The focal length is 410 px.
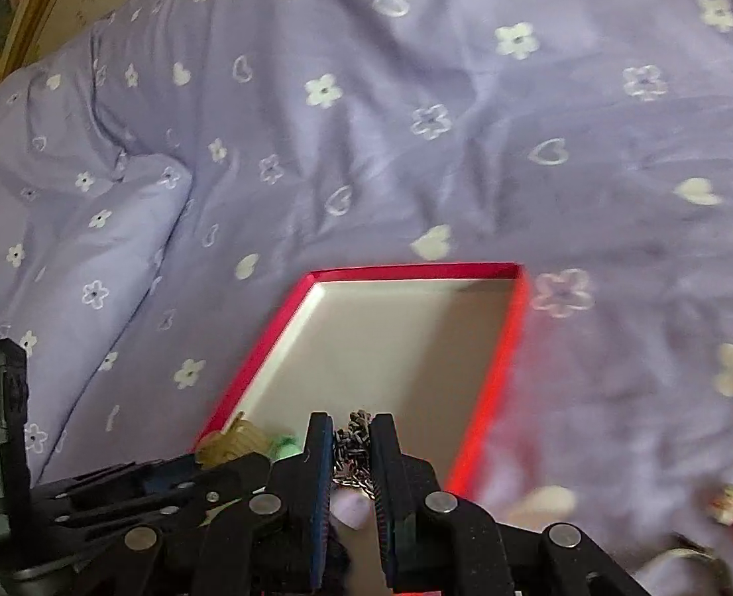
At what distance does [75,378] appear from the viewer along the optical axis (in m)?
0.494

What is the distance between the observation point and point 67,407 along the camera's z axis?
1.562ft

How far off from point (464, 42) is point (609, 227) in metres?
0.252

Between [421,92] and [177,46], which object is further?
[177,46]

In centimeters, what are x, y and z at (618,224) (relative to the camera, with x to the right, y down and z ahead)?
(18.8, -5.7, 26.0)

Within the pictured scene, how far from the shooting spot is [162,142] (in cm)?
65.8

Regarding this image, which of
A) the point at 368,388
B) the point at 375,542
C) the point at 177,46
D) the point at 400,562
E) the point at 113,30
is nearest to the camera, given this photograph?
the point at 400,562

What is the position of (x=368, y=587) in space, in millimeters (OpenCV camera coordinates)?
(3, 158, 183)

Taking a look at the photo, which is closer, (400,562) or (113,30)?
(400,562)

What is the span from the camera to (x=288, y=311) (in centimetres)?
37.5

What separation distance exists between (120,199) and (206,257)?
225mm

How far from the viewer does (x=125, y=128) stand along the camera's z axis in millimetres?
668

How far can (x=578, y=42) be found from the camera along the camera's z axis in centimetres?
32.1

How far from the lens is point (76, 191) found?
2.270 ft

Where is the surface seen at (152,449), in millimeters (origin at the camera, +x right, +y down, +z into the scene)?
(-217, 153, 352)

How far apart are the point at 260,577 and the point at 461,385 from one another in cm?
21.5

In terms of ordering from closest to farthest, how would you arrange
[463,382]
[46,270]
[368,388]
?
[463,382], [368,388], [46,270]

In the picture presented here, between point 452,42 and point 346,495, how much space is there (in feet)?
1.414

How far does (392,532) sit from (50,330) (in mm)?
633

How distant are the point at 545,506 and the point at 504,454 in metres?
0.041

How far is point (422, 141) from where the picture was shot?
0.428 meters

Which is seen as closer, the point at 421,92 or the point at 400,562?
the point at 400,562

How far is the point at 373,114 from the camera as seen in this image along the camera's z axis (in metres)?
0.445
